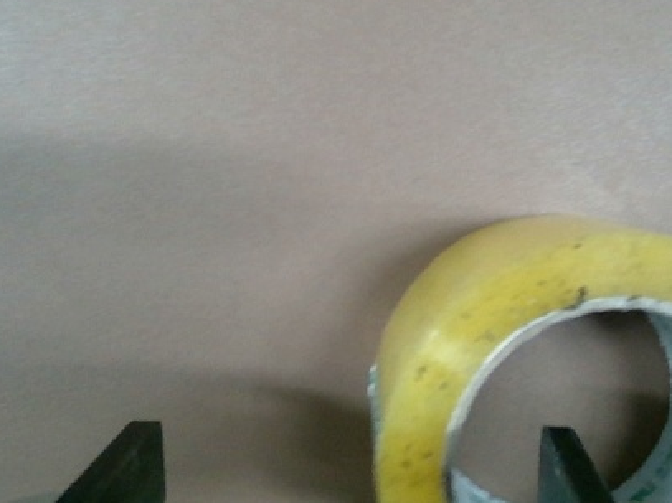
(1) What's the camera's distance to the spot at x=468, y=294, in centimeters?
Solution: Close to 13.4 cm.
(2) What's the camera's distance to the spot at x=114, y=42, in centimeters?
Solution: Close to 17.9 cm.
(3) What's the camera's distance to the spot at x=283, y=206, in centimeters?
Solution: Close to 18.4 cm.
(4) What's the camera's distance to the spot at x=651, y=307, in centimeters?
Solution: Close to 13.2 cm.
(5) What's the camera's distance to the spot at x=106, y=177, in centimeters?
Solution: Close to 18.5 cm.
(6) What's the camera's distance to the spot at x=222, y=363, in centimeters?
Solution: Close to 19.1 cm.
